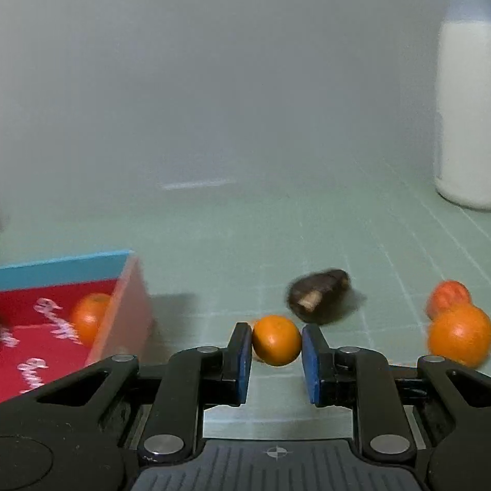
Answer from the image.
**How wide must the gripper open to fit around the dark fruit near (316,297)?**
around 4.1cm

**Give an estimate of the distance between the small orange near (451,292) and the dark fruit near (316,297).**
around 9.1cm

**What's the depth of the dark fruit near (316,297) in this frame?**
around 24.8cm

